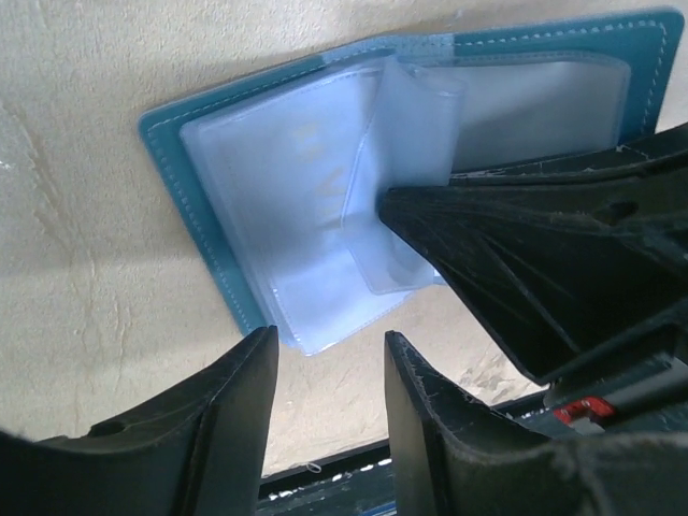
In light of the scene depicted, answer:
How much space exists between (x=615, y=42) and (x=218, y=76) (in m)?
0.145

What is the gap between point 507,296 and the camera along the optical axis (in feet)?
0.469

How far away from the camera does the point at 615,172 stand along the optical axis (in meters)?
0.120

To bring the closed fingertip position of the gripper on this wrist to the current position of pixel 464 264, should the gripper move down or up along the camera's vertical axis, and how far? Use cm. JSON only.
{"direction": "up", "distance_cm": 2.3}

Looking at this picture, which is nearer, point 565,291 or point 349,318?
point 565,291

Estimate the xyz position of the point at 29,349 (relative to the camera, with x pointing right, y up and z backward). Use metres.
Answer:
(-0.113, -0.033, -0.167)

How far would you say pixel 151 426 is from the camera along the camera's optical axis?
7.3 cm

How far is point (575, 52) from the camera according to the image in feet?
0.548

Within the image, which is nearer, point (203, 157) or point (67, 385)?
point (203, 157)

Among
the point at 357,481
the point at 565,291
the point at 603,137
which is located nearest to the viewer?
the point at 565,291

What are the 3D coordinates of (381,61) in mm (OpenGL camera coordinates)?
(12, 61, -144)

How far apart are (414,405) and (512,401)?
10.50 inches

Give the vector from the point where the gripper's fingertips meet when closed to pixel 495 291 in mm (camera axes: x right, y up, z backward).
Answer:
(53, 15, 3)

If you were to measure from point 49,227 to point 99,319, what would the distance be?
4.1cm

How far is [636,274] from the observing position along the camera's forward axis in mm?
114

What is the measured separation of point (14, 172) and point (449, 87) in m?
0.130

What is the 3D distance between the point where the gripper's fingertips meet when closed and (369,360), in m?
0.095

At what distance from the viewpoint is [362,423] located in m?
0.270

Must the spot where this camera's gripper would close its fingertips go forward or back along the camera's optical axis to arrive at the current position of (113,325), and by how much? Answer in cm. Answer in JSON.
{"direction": "forward", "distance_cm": 2.4}

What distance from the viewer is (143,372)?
0.191 metres

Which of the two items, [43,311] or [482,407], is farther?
[43,311]

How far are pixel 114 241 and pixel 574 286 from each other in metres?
0.144

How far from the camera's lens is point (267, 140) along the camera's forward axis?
0.146 meters

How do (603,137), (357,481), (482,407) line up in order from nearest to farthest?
(482,407) < (603,137) < (357,481)

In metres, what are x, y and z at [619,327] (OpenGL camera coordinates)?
(0.071, -0.018, -0.116)

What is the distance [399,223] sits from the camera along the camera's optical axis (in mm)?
157
